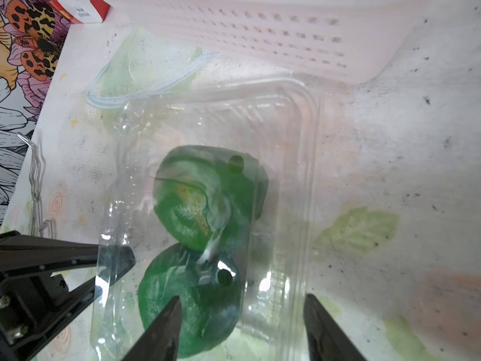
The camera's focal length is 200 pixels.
Shift the hand to face the white basket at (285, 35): how much over and up or down? Measure in centimetres.

Right 2.7 cm / up 11.1 cm.

how far do my fingers have to go to hit the container at (257, 118), each way
Measure in centimetres.

Right 1.3 cm / up 5.7 cm / forward 13.6 cm.

How far is the green fruit at (207, 285) displaced sideways from the gripper fingers? Measure in centimetres.

Left 2.2 cm.

